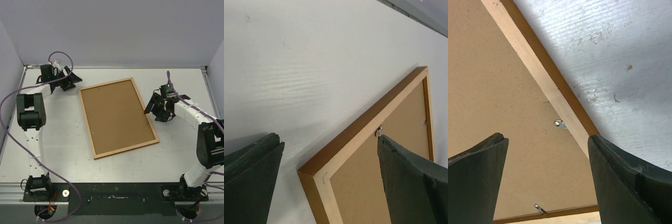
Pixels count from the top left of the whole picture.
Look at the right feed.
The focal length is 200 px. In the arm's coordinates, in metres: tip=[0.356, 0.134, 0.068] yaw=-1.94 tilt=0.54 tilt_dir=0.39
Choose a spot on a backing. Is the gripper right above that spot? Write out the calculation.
Backing: at (448, 69)
Going straight down, the gripper lands at: (564, 111)
Offset right in the image ≈ -0.141 m
Offset up in the image ≈ 0.021 m
Image right, in the arm's axes = (cos(yaw), sin(yaw)) = (cos(-1.94), sin(-1.94)) = (-0.361, -0.933)
Image up, in the arm's axes = (-sin(yaw), cos(yaw)) = (0.933, -0.361)
Move = offset right × image right + offset up × image up = -0.141 × (-0.361, -0.933) + 0.021 × (0.933, -0.361) = (0.070, 0.124) m
New position = tip + move = (0.356, 0.134) + (0.070, 0.124) = (0.426, 0.258) m
Length of the move = √(0.070² + 0.124²) = 0.142 m
Lined up (within 0.02 m)? 0.142 ≥ 0.02, so no
